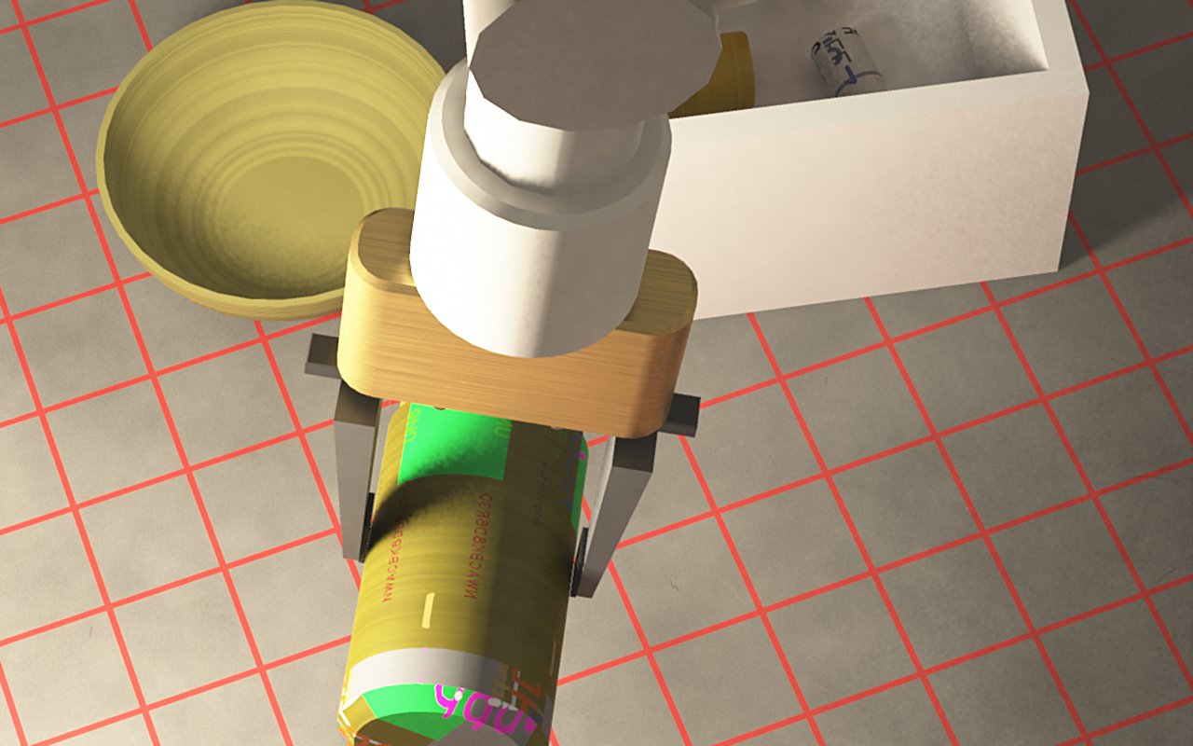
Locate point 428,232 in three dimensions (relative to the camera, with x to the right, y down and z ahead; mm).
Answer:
(-44, -37, 930)

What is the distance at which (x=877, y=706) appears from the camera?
128.9 cm

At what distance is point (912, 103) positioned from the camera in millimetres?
1280

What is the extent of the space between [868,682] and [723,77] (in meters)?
0.257

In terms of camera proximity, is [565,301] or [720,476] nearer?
[565,301]

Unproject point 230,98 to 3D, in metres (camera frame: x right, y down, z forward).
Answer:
(-0.146, -0.110, 1.411)

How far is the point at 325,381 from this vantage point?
136.4cm

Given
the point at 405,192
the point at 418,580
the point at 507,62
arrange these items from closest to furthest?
the point at 507,62, the point at 418,580, the point at 405,192

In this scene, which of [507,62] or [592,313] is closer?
[507,62]

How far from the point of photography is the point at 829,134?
1.280 meters

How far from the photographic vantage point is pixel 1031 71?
1.320m

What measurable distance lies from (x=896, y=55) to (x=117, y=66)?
0.317 meters

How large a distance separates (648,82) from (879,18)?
0.612 metres

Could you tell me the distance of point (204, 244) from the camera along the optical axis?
139.1cm

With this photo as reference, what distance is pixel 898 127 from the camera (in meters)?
1.282

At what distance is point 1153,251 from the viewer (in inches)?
54.67

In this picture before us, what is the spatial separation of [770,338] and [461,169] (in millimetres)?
483

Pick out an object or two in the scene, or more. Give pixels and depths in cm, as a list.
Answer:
- jar (464, 583): 106.2 cm
